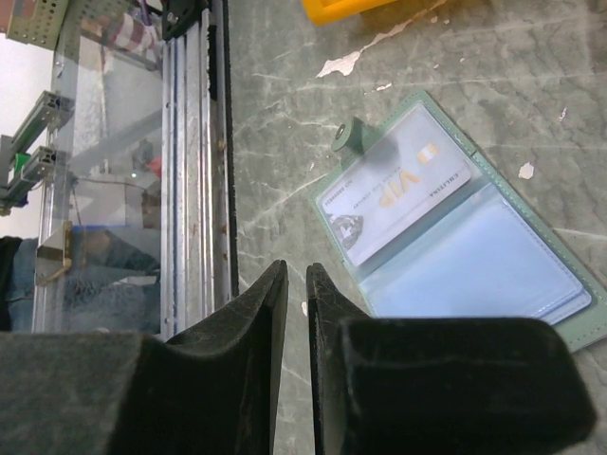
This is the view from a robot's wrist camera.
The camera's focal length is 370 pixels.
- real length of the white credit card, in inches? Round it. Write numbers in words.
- Four inches
